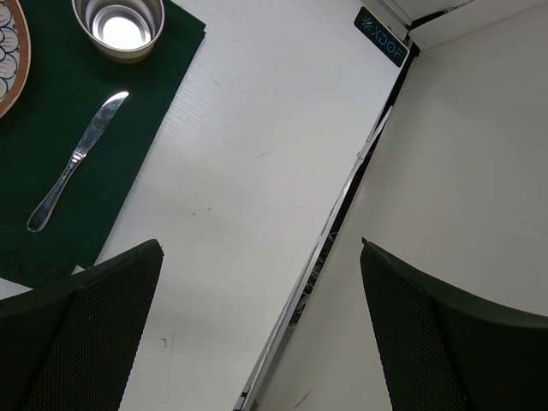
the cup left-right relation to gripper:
left
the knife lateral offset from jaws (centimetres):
left by 22.1
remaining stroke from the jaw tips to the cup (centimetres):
31.9
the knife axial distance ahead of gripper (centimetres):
19.7
